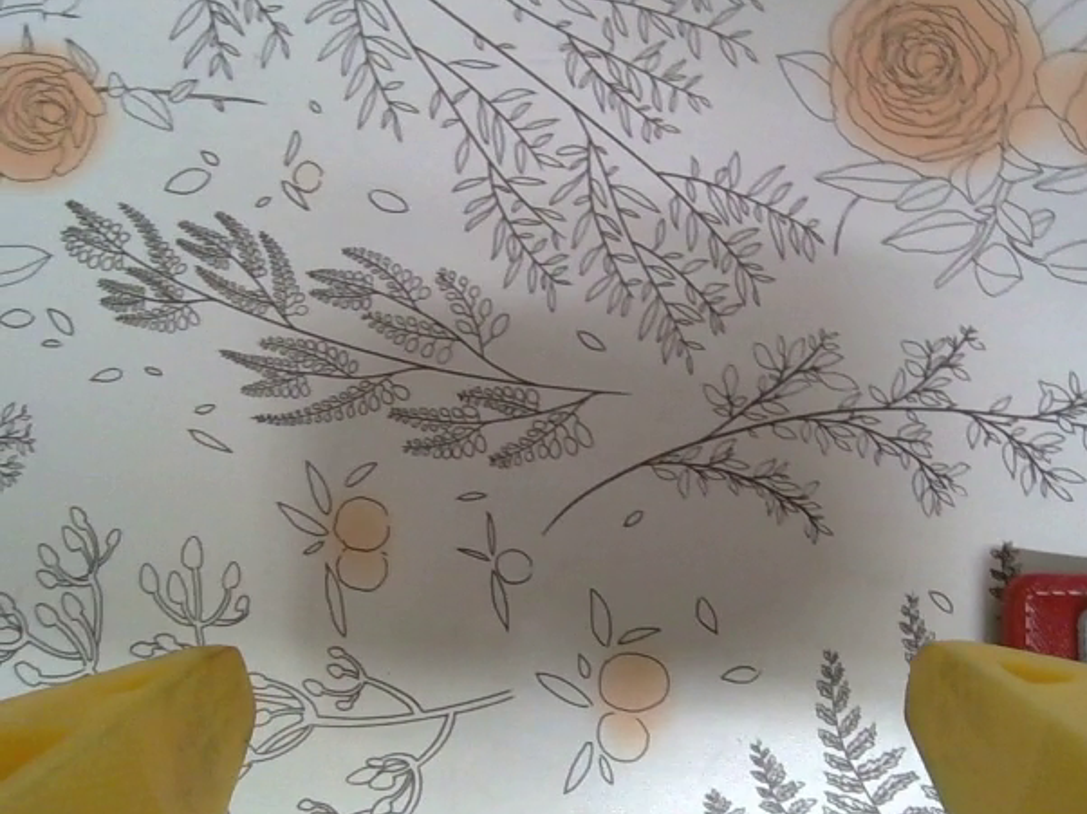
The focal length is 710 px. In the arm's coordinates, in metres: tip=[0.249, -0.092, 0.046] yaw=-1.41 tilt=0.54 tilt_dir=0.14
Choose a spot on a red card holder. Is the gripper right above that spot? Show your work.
Red card holder: at (1044, 605)
Spot straight below the gripper: (594, 619)
Gap right in the image ≈ 0.079 m
Gap up in the image ≈ 0.002 m
Image right, in the arm's axes = (cos(yaw), sin(yaw)) = (cos(-1.41), sin(-1.41)) = (0.160, -0.987)
Image up, in the arm's axes = (-sin(yaw), cos(yaw)) = (0.987, 0.160)
Move = gap right * image right + gap up * image up = 0.079 * (0.160, -0.987) + 0.002 * (0.987, 0.160) = (0.015, -0.078) m
New position = tip + move = (0.249, -0.092) + (0.015, -0.078) = (0.264, -0.170) m
Distance to move = sqrt(0.015^2 + (-0.078)^2) = 0.079 m
Lined up (within 0.02 m)? 0.079 >= 0.02, so no
